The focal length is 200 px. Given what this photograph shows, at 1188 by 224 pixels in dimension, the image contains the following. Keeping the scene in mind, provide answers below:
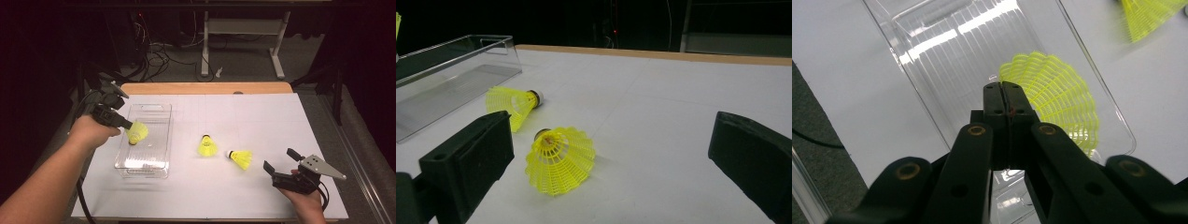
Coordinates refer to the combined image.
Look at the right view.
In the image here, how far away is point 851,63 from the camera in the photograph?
241 mm

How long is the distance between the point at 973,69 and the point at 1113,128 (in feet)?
0.656

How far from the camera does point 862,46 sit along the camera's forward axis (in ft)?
0.795

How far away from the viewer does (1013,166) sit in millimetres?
90

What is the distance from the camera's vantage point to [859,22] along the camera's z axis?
242mm

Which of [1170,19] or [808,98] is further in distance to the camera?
[808,98]

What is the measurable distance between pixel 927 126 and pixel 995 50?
12.6 centimetres

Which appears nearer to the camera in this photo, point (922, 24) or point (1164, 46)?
point (922, 24)

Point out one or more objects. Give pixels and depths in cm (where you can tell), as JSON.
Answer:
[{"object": "ribbed tray floor", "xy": [945, 56], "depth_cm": 25.0}, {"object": "mesh skirt", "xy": [1057, 100]}]

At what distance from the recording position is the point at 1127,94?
270 mm

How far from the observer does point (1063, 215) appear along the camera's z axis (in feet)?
0.184

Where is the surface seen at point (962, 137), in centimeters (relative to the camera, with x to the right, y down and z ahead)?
(-1.0, 0.9, 7.5)

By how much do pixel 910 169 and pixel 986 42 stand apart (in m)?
0.221

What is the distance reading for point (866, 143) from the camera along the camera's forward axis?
244mm

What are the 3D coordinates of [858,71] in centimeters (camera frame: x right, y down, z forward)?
(-15.9, -4.9, 24.2)

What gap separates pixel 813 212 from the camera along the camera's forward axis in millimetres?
839

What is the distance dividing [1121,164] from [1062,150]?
0.018m
